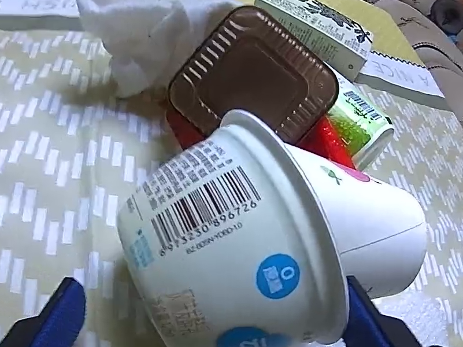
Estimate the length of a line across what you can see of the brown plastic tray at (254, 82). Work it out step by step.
Actual size ~ 6.1 cm
Edge pixels: (196, 48), (302, 139)
Size in pixels = sqrt((302 - 196)**2 + (139 - 48)**2) = 140 px
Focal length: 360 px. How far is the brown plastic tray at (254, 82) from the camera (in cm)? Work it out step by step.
Depth = focal length * actual size / size in pixels = 360 * 6.1 / 140 = 15.7 cm
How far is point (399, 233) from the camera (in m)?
0.122
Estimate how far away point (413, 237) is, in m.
0.126
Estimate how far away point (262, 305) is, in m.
0.091
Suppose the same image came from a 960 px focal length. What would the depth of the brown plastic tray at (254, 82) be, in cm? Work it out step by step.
Depth = focal length * actual size / size in pixels = 960 * 6.1 / 140 = 41.8 cm
